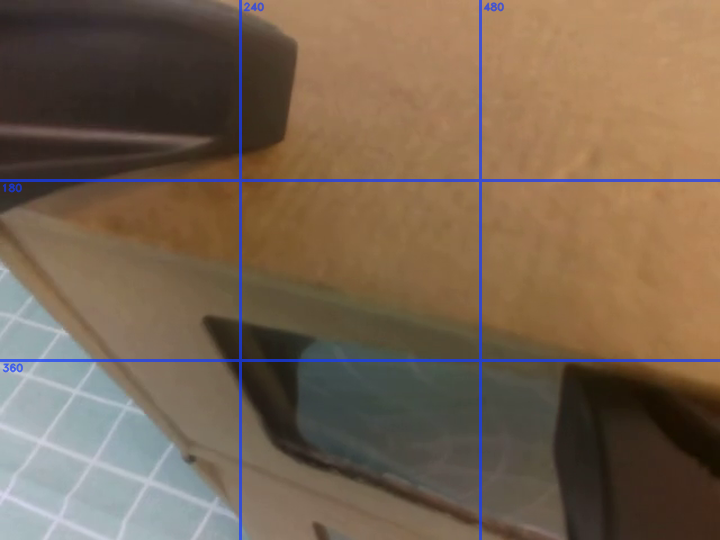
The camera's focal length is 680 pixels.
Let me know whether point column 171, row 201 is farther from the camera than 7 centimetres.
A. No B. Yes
B
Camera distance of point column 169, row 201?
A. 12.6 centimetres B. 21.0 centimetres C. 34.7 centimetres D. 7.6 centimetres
A
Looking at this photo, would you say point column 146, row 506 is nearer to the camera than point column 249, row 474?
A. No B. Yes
A
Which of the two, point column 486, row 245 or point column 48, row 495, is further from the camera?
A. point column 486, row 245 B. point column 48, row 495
B
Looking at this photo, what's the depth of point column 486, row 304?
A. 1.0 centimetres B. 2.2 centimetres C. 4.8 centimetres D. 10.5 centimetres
D
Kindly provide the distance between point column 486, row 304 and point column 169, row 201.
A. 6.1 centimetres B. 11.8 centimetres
A
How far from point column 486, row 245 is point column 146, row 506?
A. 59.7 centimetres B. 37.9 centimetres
B
